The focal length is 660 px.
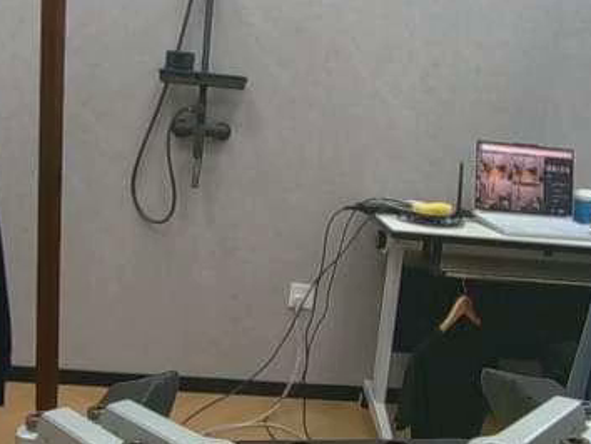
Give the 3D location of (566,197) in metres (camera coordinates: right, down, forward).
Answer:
(0.906, -0.080, 2.189)

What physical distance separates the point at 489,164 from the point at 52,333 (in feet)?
4.660

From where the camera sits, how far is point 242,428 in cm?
216.5

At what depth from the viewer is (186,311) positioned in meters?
2.352

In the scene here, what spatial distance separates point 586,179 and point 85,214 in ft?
5.860

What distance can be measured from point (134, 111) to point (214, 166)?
324 mm

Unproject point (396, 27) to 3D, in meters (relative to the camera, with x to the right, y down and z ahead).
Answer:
(0.344, -0.659, 2.240)

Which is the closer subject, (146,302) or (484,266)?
(484,266)

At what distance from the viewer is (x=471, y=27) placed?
7.413 feet

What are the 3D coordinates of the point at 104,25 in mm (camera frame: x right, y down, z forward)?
(-626, -644, 2170)

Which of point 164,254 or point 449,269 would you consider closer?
point 449,269

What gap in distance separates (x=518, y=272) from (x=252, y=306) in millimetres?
938

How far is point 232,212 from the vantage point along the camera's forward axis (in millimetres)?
2304

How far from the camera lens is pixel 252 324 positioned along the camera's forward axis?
7.808 ft

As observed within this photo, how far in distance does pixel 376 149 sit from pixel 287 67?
0.414m

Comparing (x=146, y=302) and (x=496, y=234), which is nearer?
(x=496, y=234)

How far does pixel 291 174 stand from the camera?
229.9cm

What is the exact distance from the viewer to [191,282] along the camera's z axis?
2.337 metres

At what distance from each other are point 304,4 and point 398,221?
0.813m

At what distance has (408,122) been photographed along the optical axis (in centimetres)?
229.9

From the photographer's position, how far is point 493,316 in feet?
7.254
